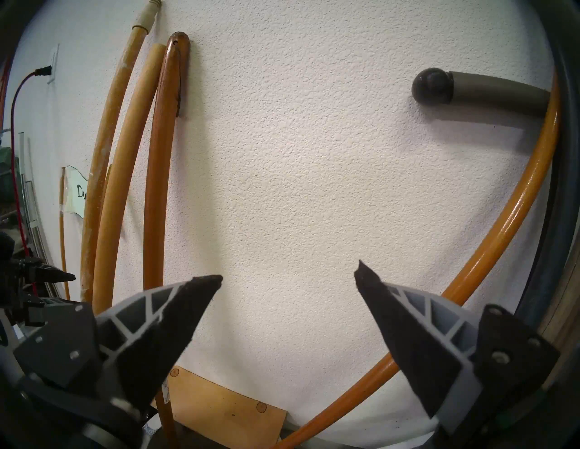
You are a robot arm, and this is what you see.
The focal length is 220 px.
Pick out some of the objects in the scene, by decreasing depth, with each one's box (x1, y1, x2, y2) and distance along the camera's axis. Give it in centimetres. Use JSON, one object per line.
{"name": "paper sign", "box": [63, 166, 88, 218], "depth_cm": 48.8}
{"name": "wooden board", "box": [168, 366, 287, 449], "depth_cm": 48.3}
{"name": "light wooden pole", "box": [92, 44, 166, 315], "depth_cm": 29.0}
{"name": "light wooden pole", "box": [143, 32, 190, 449], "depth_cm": 28.7}
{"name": "light wooden pole", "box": [80, 0, 161, 303], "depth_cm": 23.8}

